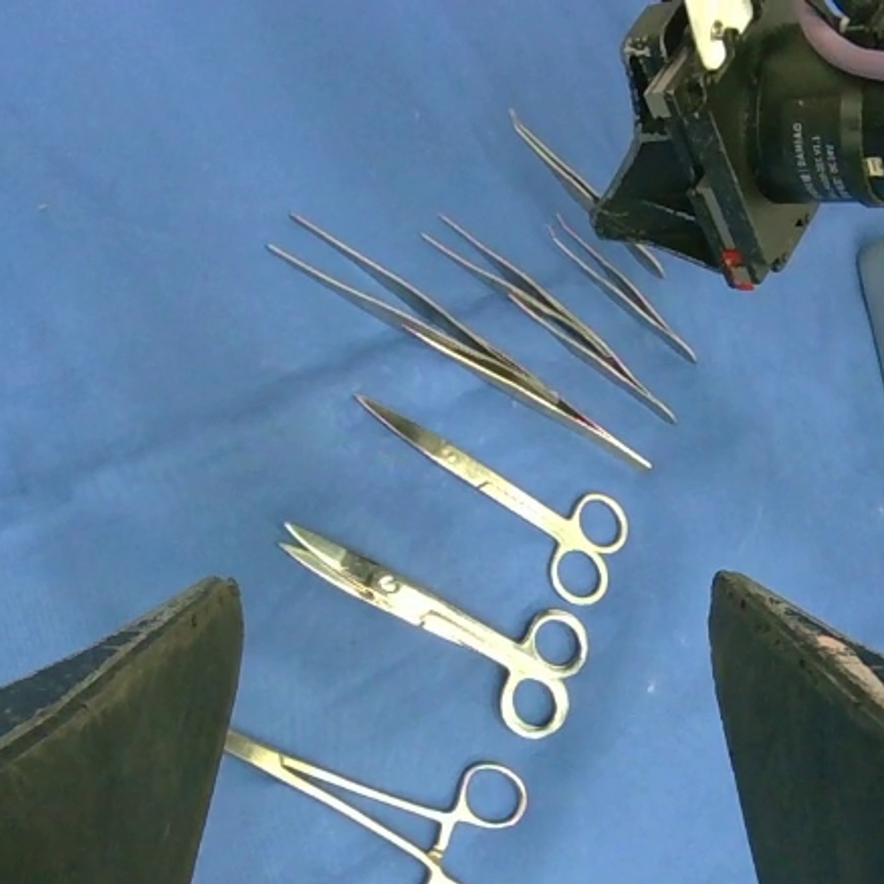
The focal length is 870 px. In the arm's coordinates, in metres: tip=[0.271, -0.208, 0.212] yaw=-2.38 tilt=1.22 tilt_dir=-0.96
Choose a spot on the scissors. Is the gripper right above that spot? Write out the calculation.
Scissors: pixel (295, 771)
Spot straight below the gripper: (278, 689)
Error right in the picture ≈ 0.008 m
Error up in the picture ≈ -0.028 m
Picture right, in the arm's axes = (cos(yaw), sin(yaw)) = (cos(-2.38), sin(-2.38)) = (-0.724, -0.690)
Picture up, in the arm's axes = (-sin(yaw), cos(yaw)) = (0.690, -0.724)
Move = error right × picture right + error up × picture up = 0.008 × (-0.724, -0.690) + (-0.028) × (0.690, -0.724) = (-0.025, 0.015) m
New position = tip + move = (0.271, -0.208) + (-0.025, 0.015) = (0.246, -0.193) m
Length of the move = √((-0.025)² + 0.015²) = 0.029 m
Lined up (within 0.02 m)? 0.029 ≥ 0.02, so no
